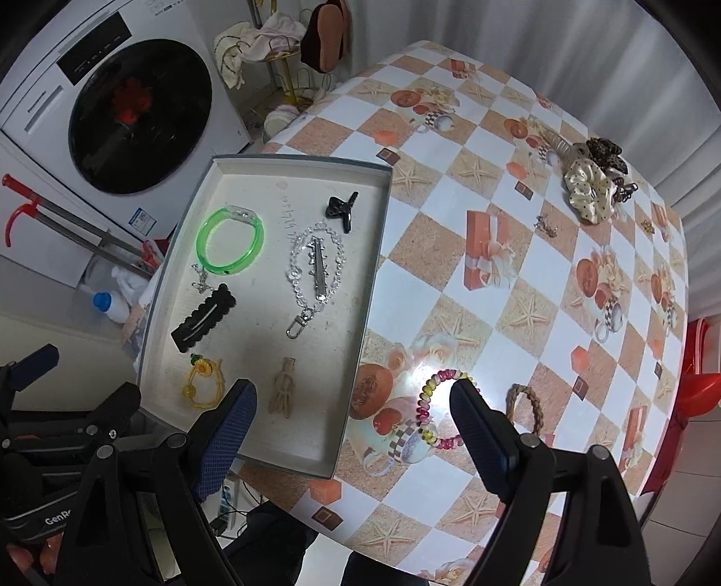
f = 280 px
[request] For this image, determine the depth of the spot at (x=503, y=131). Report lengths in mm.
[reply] around 330 mm
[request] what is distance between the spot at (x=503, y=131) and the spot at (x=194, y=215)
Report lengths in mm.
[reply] around 432 mm
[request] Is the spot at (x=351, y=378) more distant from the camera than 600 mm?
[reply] no
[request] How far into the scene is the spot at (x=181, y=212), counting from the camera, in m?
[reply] around 0.877 m
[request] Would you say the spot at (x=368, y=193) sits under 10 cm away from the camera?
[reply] no
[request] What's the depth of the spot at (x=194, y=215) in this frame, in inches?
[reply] around 10.4 in
